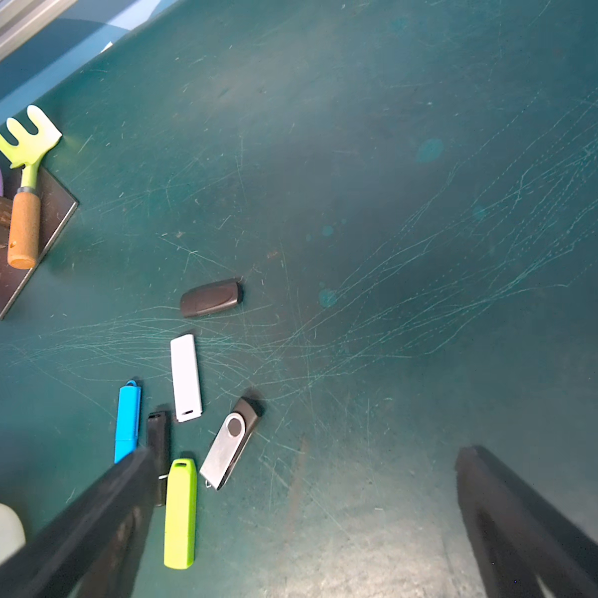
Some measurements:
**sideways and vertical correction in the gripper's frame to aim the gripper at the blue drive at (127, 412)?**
13.6 centimetres left / 11.3 centimetres down

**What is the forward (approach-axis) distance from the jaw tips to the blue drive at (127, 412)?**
~13.1 centimetres

